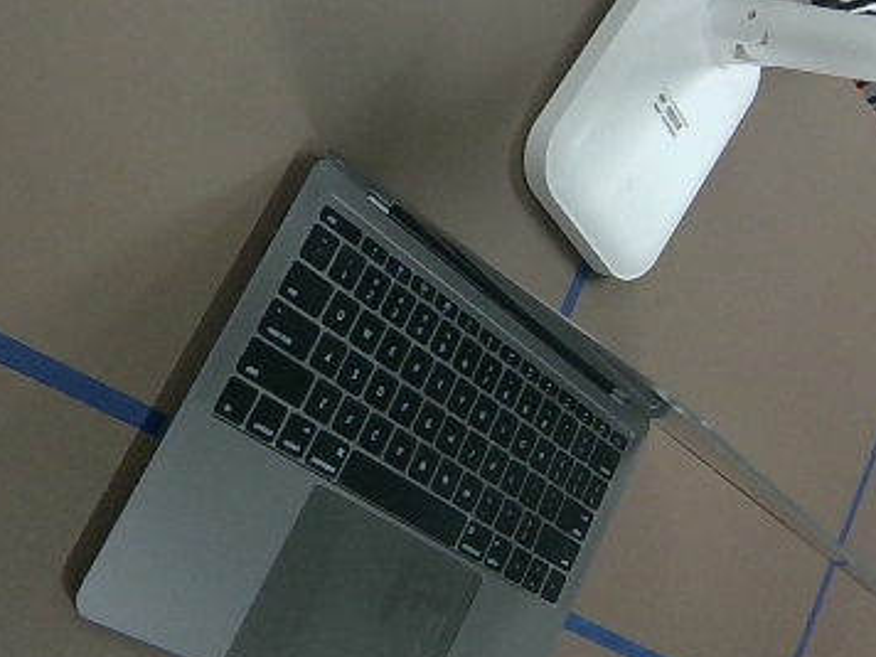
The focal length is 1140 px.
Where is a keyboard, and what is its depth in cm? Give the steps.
Pixel: (367, 377)
Edge pixels: (380, 507), (483, 325)
Size in pixels = √((483 - 380)² + (507 - 325)²) = 209 px
Real size ≈ 10.1 cm
Distance = focal length × real size / size in pixels = 1140 × 10.1 / 209 = 55.1 cm
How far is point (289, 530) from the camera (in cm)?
50.6
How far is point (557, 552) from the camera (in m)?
0.626
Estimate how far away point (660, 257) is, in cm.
66.4
